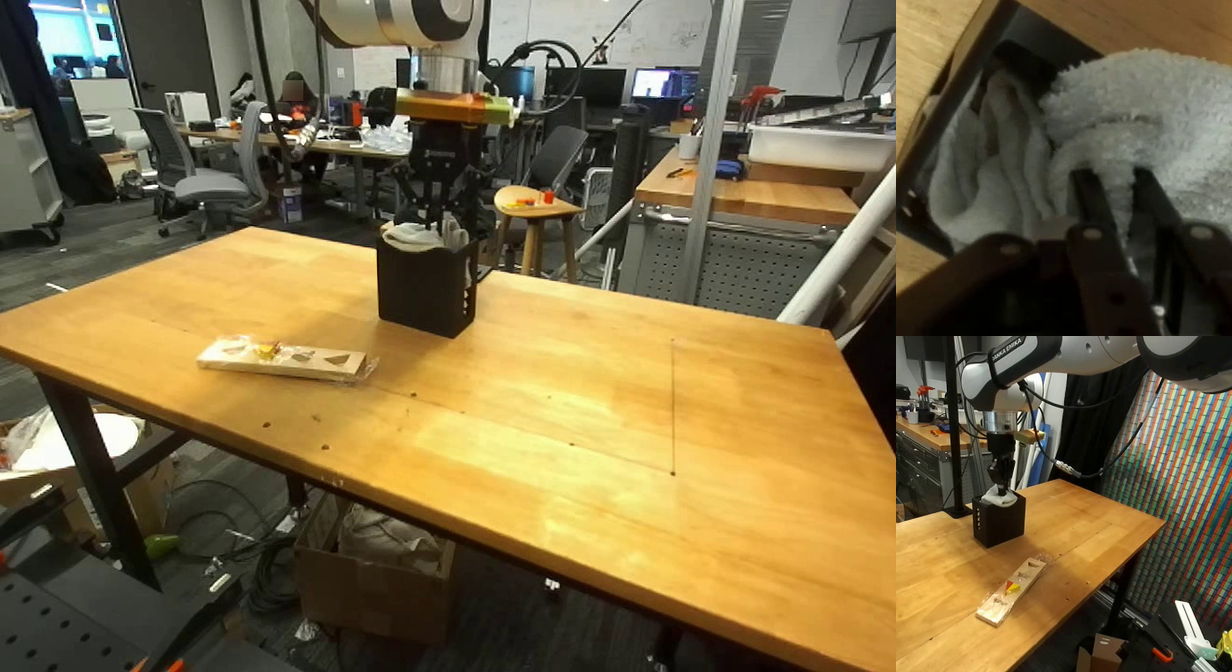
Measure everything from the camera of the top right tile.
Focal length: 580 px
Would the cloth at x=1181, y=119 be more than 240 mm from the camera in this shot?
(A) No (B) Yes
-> A
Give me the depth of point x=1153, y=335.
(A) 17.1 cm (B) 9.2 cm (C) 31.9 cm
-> B
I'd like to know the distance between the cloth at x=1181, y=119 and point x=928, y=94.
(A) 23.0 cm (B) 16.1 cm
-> B
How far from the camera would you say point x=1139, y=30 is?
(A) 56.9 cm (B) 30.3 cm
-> B
